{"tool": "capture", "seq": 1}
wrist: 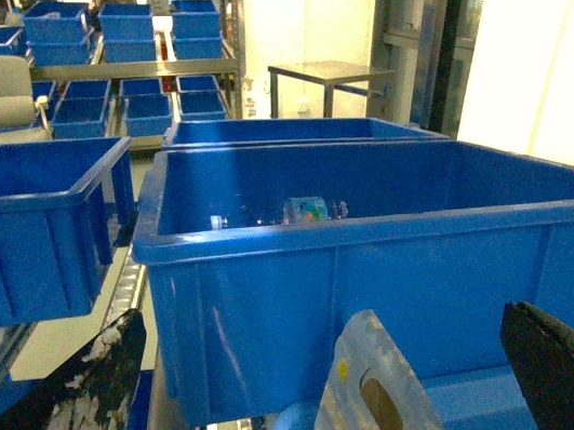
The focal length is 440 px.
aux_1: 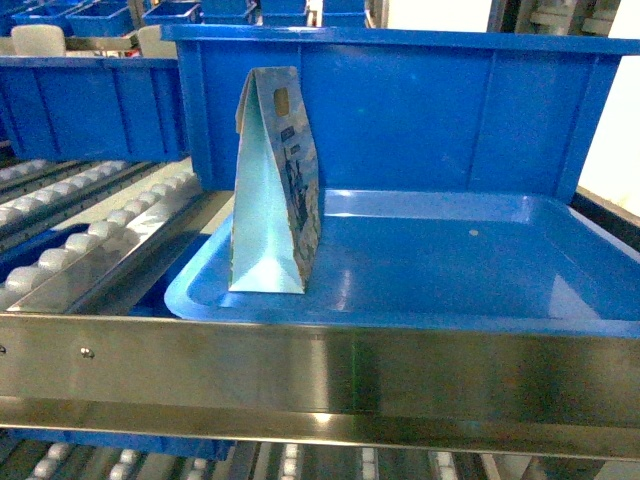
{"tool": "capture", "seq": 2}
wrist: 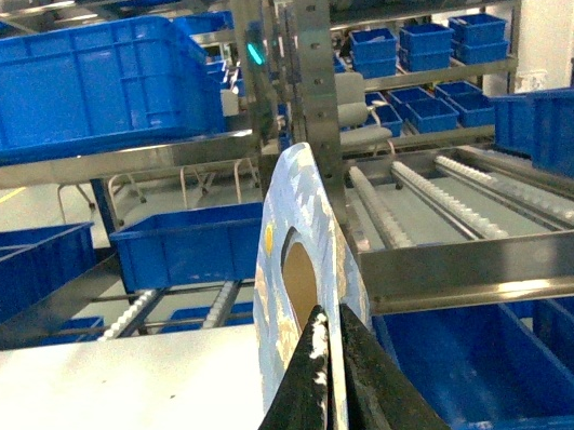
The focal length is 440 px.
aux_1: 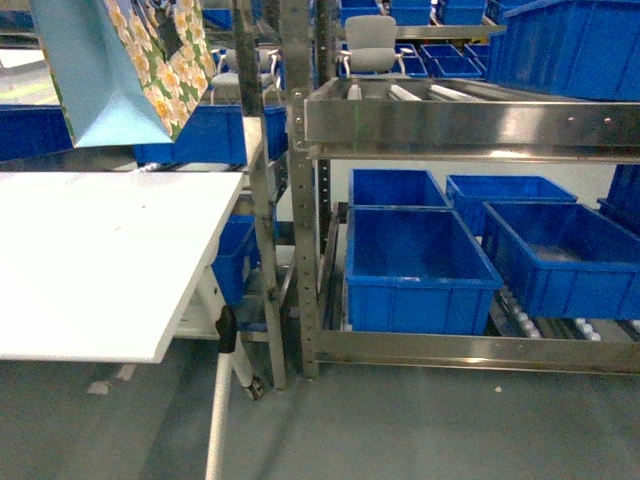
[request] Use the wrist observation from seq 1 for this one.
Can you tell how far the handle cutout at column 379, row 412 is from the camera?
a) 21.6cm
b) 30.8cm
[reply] a) 21.6cm
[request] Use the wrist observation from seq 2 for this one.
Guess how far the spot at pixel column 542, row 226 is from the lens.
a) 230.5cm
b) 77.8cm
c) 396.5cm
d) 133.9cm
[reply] b) 77.8cm
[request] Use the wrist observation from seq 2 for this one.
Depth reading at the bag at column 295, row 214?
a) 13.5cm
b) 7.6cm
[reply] a) 13.5cm
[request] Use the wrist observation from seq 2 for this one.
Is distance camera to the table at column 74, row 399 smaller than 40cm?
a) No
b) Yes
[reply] a) No
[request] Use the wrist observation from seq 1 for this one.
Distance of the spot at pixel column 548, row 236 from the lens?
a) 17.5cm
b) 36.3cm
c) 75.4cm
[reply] b) 36.3cm
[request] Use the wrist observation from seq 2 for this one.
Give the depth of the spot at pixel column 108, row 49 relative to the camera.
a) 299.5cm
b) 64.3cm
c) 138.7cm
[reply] b) 64.3cm
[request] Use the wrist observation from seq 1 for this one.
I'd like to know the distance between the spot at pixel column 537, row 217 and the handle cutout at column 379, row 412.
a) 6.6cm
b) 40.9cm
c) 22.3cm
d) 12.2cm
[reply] c) 22.3cm
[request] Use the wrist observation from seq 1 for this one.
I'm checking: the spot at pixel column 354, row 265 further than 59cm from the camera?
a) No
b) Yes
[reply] a) No
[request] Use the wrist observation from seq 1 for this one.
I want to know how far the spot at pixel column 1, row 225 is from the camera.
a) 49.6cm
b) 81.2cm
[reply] a) 49.6cm
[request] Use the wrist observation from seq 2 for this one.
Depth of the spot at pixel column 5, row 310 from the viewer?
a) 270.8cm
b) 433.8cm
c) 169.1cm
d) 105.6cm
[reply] d) 105.6cm
